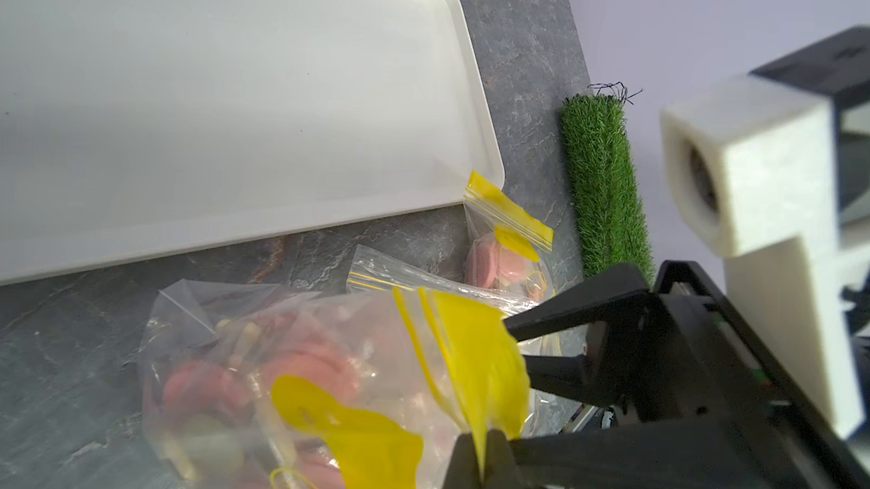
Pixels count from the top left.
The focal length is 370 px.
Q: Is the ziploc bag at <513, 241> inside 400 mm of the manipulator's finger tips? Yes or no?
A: Yes.
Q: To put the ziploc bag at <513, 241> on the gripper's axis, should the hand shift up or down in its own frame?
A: Down.
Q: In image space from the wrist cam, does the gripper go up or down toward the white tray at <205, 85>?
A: Up.
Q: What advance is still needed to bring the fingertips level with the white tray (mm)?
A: 187 mm.
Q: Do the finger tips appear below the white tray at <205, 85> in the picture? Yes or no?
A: Yes.
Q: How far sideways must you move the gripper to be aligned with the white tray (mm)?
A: Left: 168 mm.
